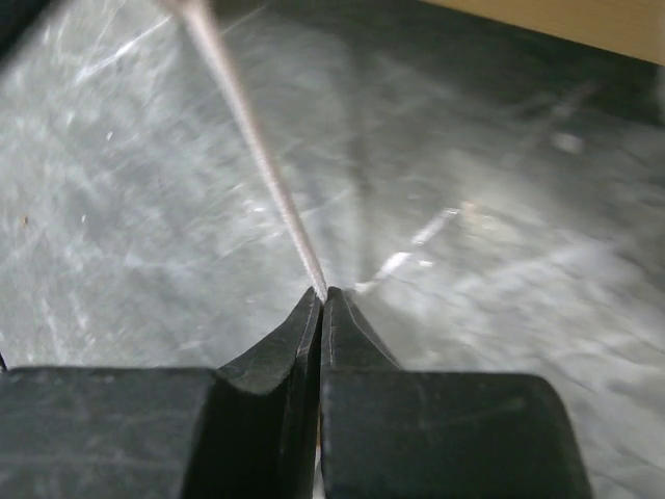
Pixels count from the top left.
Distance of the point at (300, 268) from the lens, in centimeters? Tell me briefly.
The depth of the point at (300, 268) is 16.0 cm.
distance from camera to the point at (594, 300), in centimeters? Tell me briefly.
The point at (594, 300) lies at roughly 12.5 cm from the camera.
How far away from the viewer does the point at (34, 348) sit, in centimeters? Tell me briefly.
The point at (34, 348) lies at roughly 20.2 cm from the camera.
